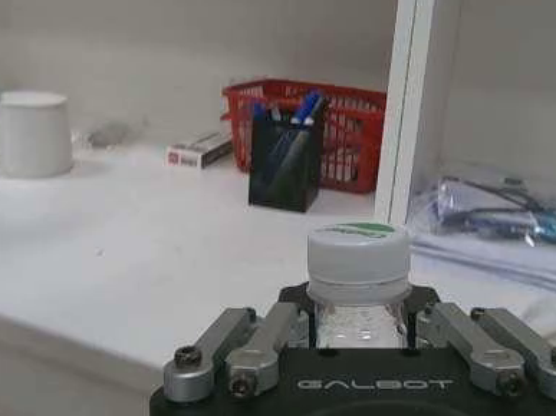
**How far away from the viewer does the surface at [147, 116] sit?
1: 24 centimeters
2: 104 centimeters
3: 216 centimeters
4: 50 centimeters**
2

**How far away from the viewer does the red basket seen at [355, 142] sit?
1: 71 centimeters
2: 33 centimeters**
1

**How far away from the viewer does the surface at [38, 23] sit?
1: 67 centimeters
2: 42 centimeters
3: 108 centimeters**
3

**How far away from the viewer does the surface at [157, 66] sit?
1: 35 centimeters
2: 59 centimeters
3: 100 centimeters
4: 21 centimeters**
3

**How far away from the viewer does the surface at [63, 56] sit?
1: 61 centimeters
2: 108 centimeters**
2

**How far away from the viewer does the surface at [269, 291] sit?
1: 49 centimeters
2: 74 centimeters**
1

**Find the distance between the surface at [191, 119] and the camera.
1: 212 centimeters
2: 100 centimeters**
2

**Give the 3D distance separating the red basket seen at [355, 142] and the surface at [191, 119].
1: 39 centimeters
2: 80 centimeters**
1

